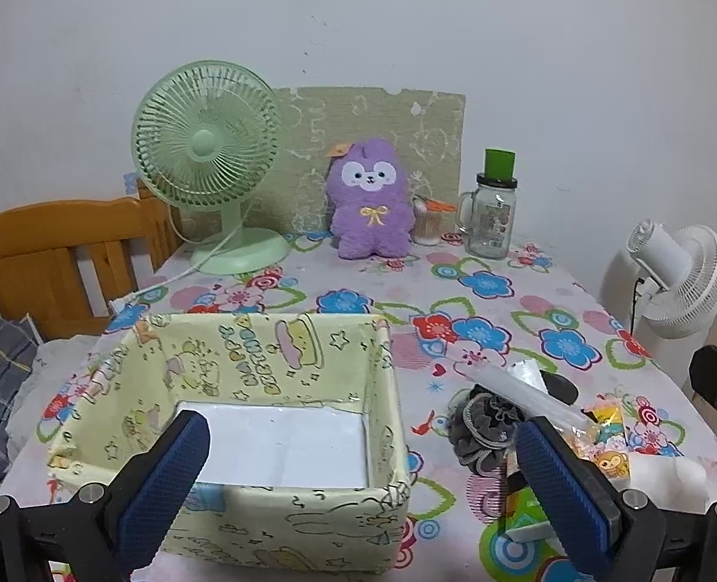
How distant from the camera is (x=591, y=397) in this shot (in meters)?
0.32

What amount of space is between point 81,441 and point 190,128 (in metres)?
0.40

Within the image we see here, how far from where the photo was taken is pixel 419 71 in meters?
0.61

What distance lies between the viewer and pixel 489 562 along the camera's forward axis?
18.9cm

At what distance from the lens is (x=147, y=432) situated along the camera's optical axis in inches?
9.56

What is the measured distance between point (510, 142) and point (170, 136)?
617 mm

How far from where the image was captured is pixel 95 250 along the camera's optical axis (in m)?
0.68

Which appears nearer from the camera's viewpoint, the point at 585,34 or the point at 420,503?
the point at 420,503

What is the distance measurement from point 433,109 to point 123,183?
0.64m

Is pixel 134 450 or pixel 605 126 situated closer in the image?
pixel 134 450

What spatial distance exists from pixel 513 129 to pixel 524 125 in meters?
0.03

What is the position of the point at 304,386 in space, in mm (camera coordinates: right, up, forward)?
(-43, -76, 293)

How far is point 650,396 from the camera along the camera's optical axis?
313mm

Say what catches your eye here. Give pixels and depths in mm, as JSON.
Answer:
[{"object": "grey scrunchie", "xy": [487, 424], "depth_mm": 244}, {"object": "green desk fan", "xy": [210, 166], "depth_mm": 454}, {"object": "green lid", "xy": [500, 165], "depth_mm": 570}, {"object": "purple plush toy", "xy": [373, 203], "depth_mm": 601}, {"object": "wooden bed headboard", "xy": [44, 252], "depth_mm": 661}, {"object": "yellow fabric storage box", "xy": [247, 357], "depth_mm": 282}]

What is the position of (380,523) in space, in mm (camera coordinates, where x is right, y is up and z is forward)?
(10, -108, 152)

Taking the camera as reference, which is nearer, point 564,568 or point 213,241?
point 564,568

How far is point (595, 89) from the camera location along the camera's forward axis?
2.034 feet

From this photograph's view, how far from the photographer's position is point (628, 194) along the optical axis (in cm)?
73.0
